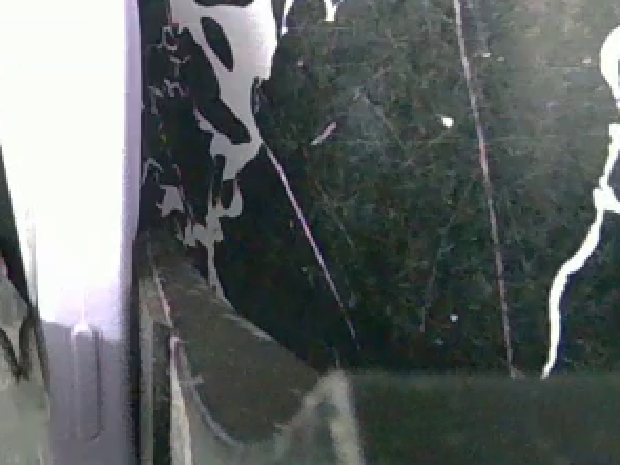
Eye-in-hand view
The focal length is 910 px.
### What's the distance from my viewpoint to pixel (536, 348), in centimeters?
11.5

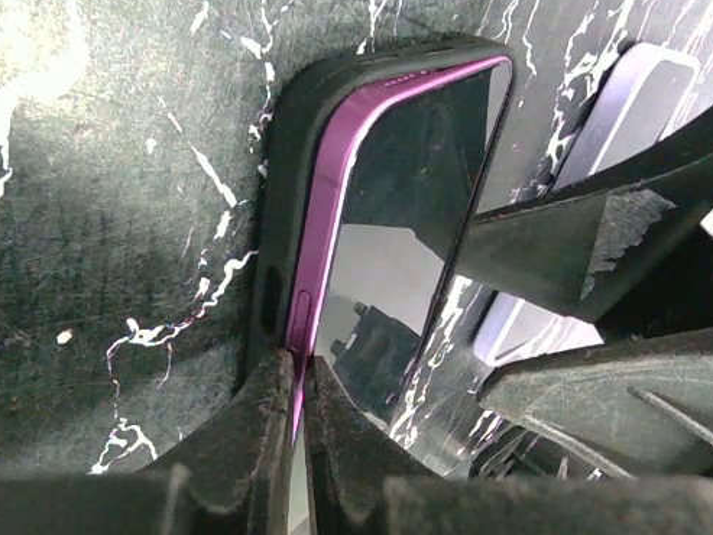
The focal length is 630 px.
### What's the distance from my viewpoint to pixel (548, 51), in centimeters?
19.7

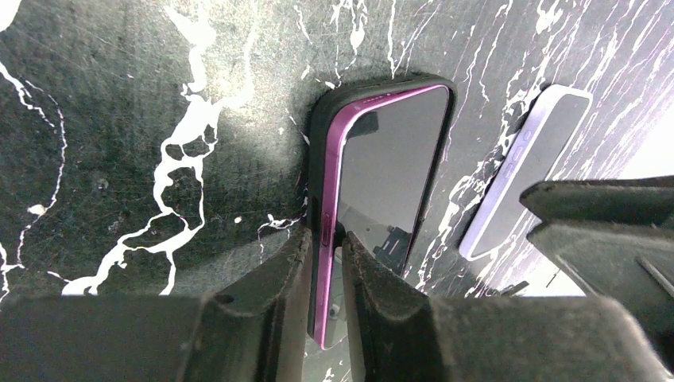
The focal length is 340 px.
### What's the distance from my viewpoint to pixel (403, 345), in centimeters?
4.5

